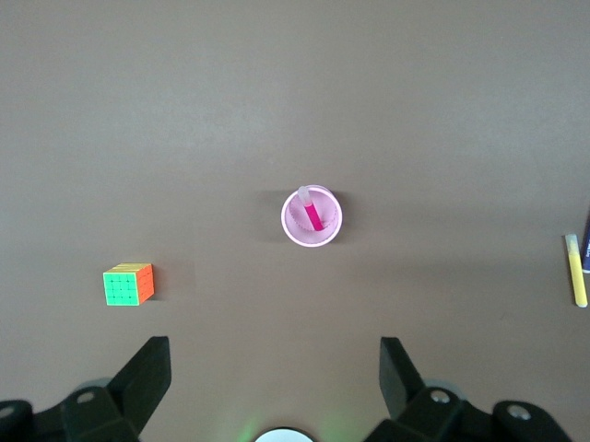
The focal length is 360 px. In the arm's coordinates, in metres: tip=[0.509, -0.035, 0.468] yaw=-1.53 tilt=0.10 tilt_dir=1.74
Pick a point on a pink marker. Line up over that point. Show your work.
Pink marker: at (304, 195)
Going straight down, the gripper lands at: (315, 239)
Offset right in the image ≈ -0.012 m
Offset up in the image ≈ 0.068 m
Image right, in the arm's axes = (cos(yaw), sin(yaw)) = (cos(-1.53), sin(-1.53)) = (0.041, -0.999)
Image up, in the arm's axes = (-sin(yaw), cos(yaw)) = (0.999, 0.041)
Move = offset right × image right + offset up × image up = -0.012 × (0.041, -0.999) + 0.068 × (0.999, 0.041) = (0.067, 0.015) m
New position = tip + move = (0.509, -0.035) + (0.067, 0.015) = (0.576, -0.020) m
Length of the move = √(0.067² + 0.015²) = 0.069 m
Lined up to begin with (within 0.02 m)? 0.069 ≥ 0.02, so no
